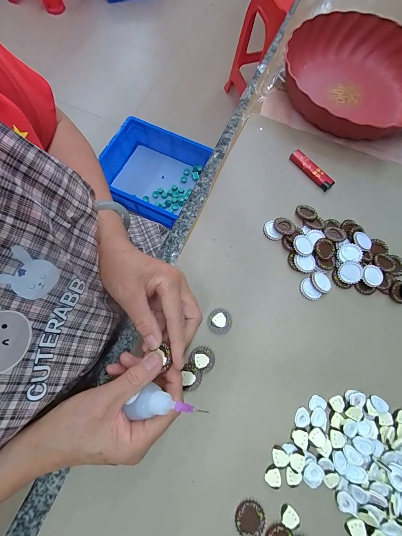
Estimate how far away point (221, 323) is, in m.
0.28
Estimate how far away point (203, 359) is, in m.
0.26
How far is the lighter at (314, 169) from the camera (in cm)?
34.0
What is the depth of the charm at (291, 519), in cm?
22.8
